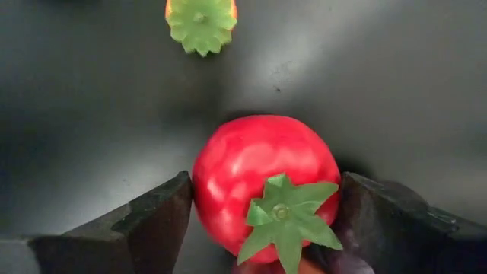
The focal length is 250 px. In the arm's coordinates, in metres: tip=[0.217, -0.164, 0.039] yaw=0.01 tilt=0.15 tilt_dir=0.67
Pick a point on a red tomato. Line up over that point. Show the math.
Red tomato: at (258, 179)
Going straight down, the gripper lands at: (268, 182)
Gap right in the image ≈ -0.007 m
Gap up in the image ≈ 0.008 m
Image right, in the arm's axes = (cos(yaw), sin(yaw)) = (cos(0.01), sin(0.01)) = (1.000, 0.010)
Image up, in the arm's axes = (-sin(yaw), cos(yaw)) = (-0.010, 1.000)
Move = gap right × image right + gap up × image up = -0.007 × (1.000, 0.010) + 0.008 × (-0.010, 1.000) = (-0.007, 0.008) m
New position = tip + move = (0.217, -0.164) + (-0.007, 0.008) = (0.210, -0.156) m
Distance to move = √((-0.007)² + 0.008²) = 0.011 m
Lined up to begin with (within 0.02 m)? 0.011 < 0.02, so yes
